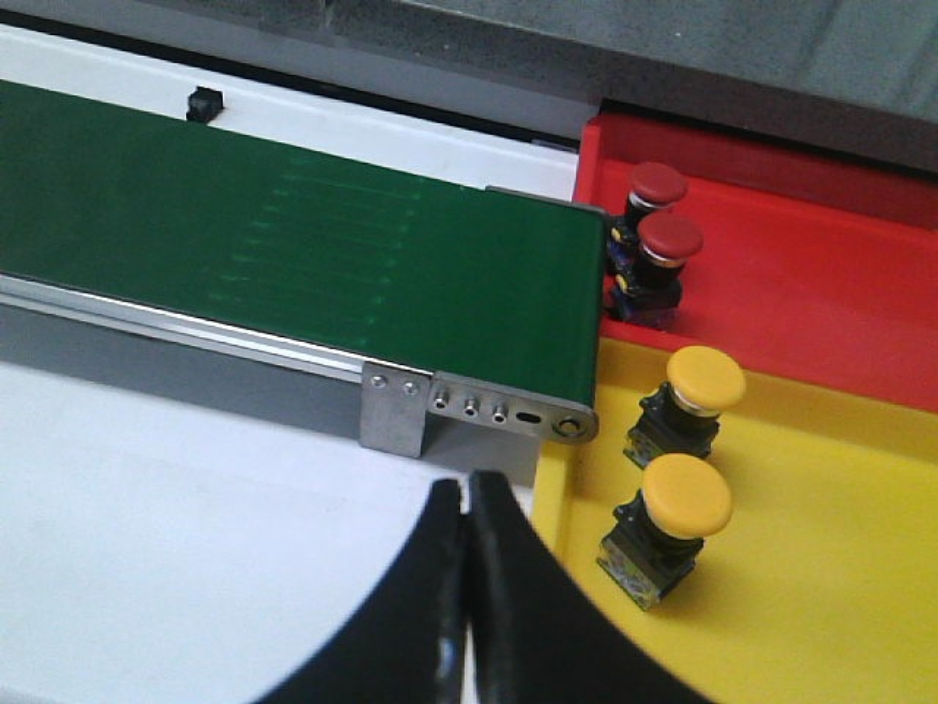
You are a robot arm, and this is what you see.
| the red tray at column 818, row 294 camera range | 20.3in |
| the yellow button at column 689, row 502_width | 1.4in |
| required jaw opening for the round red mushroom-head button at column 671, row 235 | 1.5in |
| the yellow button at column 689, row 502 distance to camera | 11.6in |
